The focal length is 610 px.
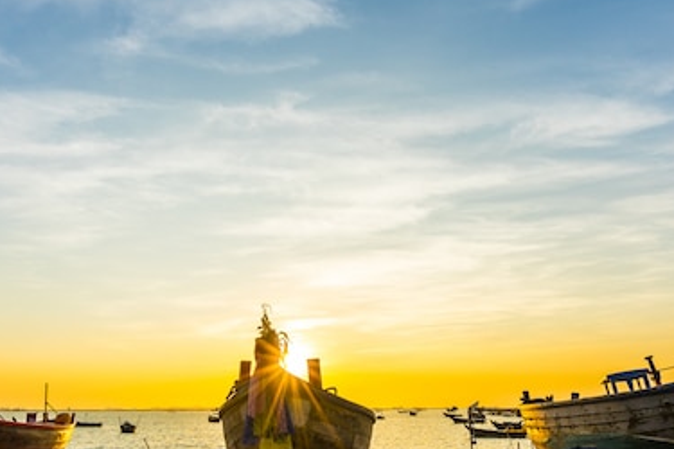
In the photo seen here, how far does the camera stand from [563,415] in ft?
56.5

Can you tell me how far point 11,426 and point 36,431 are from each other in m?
1.62

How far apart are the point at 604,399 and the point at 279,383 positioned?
8.61m

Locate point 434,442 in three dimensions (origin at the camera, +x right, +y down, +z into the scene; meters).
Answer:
(11.01, 25.07, 68.83)

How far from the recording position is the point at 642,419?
14567 mm

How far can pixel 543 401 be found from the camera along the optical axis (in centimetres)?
1866

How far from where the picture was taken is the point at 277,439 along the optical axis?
11.9 m

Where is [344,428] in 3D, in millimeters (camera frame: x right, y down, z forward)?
(151, 4588, 13390)

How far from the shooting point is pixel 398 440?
72310 millimetres

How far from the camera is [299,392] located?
12067mm

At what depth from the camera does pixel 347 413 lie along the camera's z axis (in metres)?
13.6

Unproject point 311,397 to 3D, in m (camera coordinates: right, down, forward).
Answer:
(-0.53, 3.59, 12.33)

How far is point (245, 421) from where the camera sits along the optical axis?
12503 millimetres

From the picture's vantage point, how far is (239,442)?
41.9 ft
